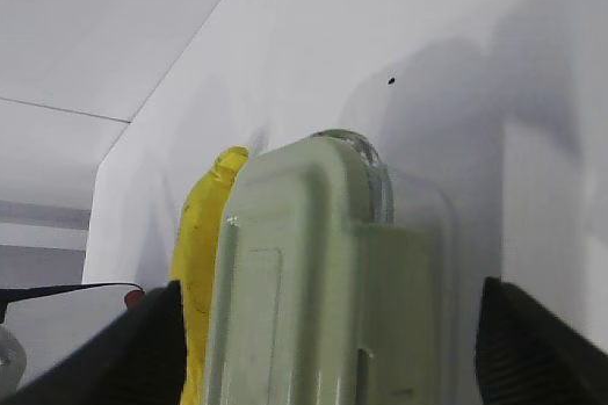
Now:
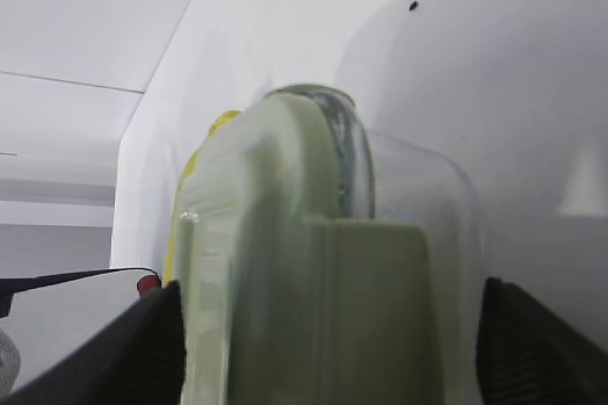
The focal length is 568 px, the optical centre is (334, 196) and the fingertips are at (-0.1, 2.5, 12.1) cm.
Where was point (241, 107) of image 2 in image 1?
[243, 144]
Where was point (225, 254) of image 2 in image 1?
[273, 249]
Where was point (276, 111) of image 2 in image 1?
[322, 148]
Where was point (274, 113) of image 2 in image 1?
[319, 149]
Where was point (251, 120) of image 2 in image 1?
[296, 153]
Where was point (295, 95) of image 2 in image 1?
[333, 138]
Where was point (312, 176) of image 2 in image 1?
[353, 193]
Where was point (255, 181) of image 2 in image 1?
[306, 196]
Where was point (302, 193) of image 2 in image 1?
[346, 204]
